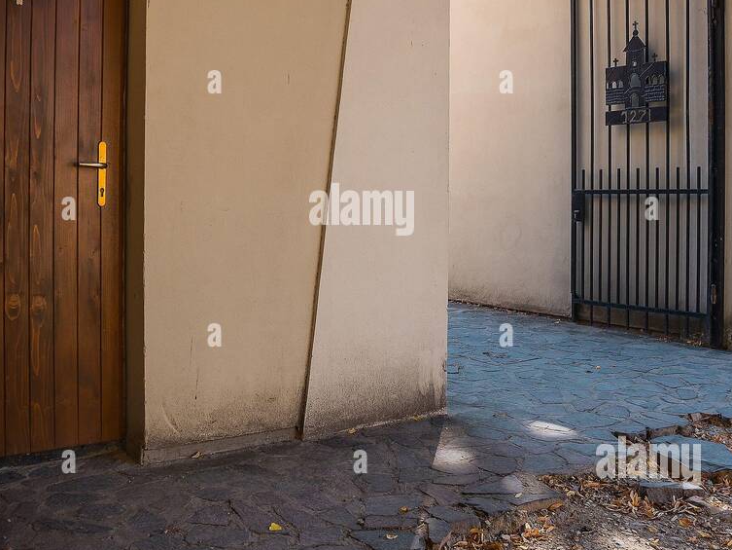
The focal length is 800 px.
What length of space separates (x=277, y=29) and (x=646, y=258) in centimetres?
448

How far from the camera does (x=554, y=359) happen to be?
6.14 m

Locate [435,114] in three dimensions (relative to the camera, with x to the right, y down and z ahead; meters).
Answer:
(0.40, -0.91, 4.53)

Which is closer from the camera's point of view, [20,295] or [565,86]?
[20,295]

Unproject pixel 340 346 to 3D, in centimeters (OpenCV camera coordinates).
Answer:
(-13, 38, 428)

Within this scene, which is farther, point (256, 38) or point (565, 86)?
point (565, 86)

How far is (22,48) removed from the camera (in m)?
3.49

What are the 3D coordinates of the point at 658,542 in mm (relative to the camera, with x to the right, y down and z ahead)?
(1115, 1018, 3086)

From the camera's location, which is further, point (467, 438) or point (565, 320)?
point (565, 320)

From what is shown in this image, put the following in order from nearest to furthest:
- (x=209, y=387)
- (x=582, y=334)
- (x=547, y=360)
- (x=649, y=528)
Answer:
1. (x=649, y=528)
2. (x=209, y=387)
3. (x=547, y=360)
4. (x=582, y=334)

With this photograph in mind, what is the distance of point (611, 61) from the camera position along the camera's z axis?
290 inches

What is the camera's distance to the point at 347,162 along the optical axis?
13.8 ft

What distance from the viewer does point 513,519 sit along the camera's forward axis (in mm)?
3198

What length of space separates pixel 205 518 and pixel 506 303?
19.7 ft

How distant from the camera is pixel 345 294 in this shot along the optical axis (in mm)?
4269

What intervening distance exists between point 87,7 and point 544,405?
3327mm

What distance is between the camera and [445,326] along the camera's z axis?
15.3 ft

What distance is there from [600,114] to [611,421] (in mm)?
3916

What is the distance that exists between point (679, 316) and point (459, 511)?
458 cm

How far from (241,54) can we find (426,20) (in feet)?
3.94

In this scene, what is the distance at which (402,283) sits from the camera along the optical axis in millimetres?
4500

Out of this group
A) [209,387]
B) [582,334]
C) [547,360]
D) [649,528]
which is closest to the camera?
[649,528]

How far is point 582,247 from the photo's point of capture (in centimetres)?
774
